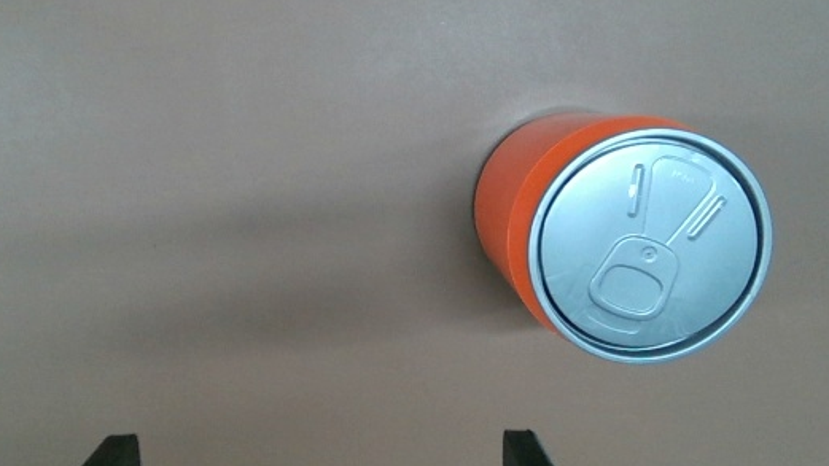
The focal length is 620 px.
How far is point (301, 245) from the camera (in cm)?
63.6
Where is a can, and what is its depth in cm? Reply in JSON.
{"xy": [626, 226], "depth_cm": 43.2}
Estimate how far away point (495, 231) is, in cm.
51.8
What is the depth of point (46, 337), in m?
0.667
